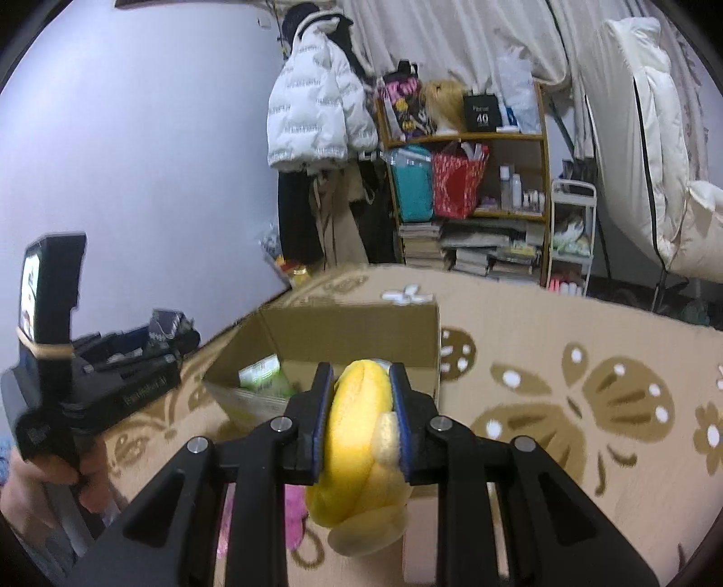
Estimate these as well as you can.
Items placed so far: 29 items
Prompt: Work out how far the yellow plush at pixel (362,434) is from the camera's viewpoint. Tell me briefly.
Response: It's 8.5cm away.

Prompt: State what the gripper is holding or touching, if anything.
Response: a yellow and cream plush-like object

Prompt: What depth would a depth sensor at the camera report for point (302,191)? Tell me briefly.
Response: That's 115.2cm.

Prompt: Can you tell how far point (426,98) is from the camera? Tell me briefly.
Response: 94.2cm from the camera.

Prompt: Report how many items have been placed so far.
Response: So far, 29 items have been placed.

Prompt: Of point (341,181) and point (319,446), which lies nearer to the camera? Tell me briefly.
Response: Point (319,446) is nearer.

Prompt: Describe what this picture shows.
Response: A black gripper holds a soft yellow and cream object over a bed with a butterfly-patterned cover and an open box, while a hand holds another black device at the left and a cluttered shelf and hanging coats stand behind.

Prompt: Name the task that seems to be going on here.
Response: sorting items with a box

